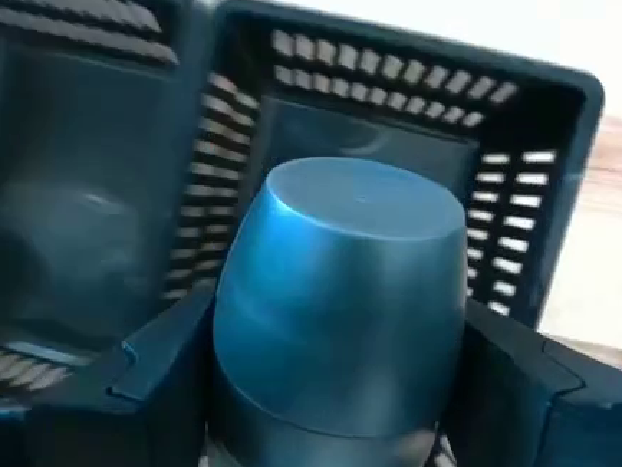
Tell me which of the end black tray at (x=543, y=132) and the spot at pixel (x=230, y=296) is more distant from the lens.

the end black tray at (x=543, y=132)

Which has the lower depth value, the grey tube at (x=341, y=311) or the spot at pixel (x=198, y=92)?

the grey tube at (x=341, y=311)

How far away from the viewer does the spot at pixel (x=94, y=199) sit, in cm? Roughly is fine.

approximately 19 cm

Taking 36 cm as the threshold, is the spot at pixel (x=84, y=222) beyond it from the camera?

no

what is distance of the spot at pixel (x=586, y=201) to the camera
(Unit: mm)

approximately 191 mm

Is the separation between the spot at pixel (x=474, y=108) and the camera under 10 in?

yes

